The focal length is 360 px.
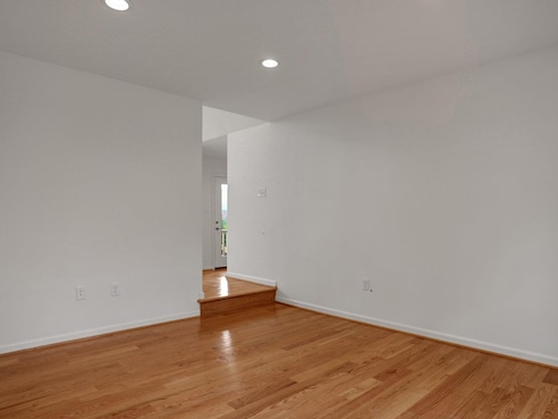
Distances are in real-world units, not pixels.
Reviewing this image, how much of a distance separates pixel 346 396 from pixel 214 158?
6.33m

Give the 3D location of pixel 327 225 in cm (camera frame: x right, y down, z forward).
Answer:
(61, 20, 446)

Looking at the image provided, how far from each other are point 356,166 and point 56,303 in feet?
10.9

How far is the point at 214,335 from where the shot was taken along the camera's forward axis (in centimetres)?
361

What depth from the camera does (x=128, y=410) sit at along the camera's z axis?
7.19 feet

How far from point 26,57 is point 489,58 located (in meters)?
4.02

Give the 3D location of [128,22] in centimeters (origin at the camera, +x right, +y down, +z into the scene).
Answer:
(-107, -133, 265)

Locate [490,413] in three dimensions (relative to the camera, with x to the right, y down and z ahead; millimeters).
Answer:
(1263, 1218, 2047)

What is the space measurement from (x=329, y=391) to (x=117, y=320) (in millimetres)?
2409

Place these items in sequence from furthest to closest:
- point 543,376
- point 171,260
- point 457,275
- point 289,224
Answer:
point 289,224
point 171,260
point 457,275
point 543,376

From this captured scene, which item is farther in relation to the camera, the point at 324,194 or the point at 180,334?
the point at 324,194

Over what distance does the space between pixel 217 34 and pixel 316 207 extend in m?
2.42

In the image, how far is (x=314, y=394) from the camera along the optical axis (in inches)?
91.9

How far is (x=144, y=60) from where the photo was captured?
3.28 m

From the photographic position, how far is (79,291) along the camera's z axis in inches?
139

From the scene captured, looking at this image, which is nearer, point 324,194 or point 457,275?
point 457,275

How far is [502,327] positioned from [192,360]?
2633 millimetres

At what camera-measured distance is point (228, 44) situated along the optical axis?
295 centimetres

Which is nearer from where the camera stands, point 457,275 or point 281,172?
point 457,275

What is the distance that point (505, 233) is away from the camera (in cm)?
296

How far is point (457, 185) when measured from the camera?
3272mm

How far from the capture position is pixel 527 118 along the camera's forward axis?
2852mm

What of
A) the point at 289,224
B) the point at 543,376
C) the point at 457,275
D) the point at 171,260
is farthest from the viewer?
the point at 289,224
